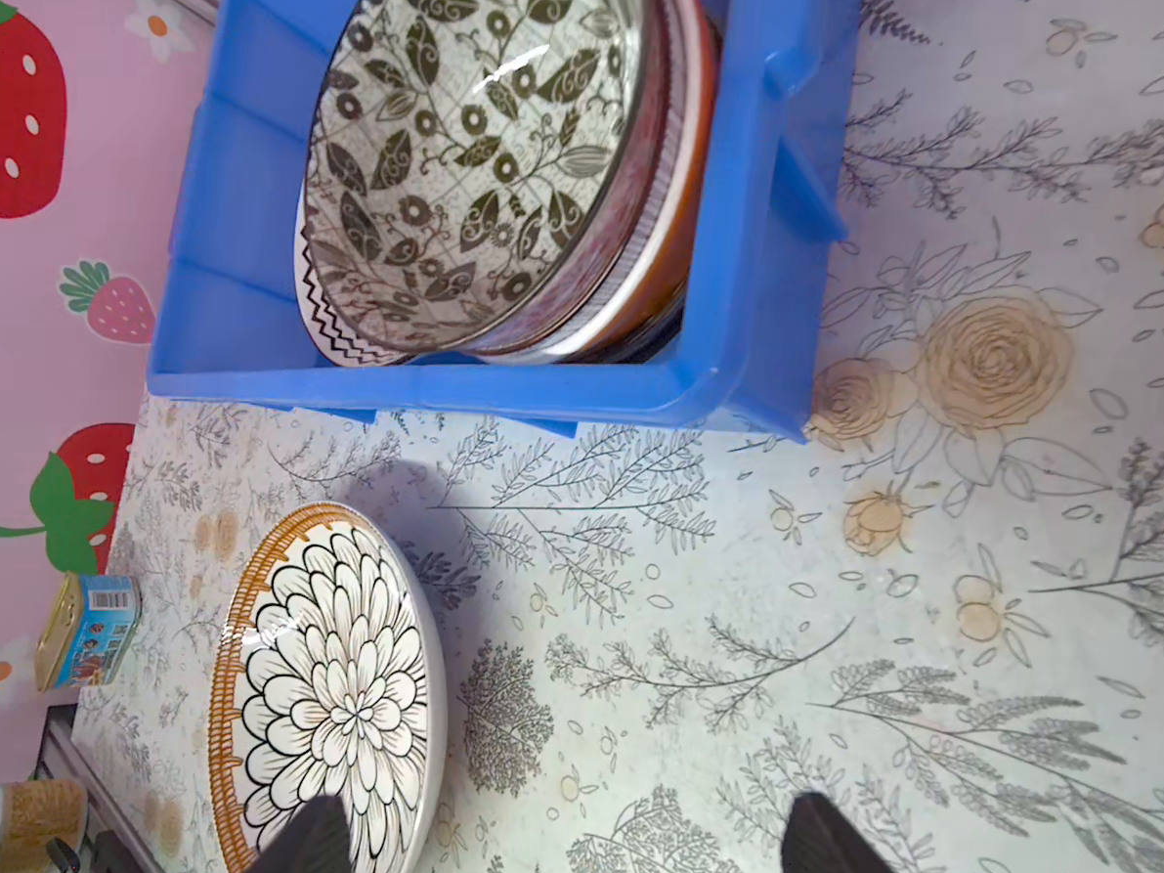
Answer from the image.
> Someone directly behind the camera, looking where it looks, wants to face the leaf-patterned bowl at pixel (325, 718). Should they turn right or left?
Left.
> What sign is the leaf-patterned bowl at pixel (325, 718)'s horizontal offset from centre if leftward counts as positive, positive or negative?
Positive.
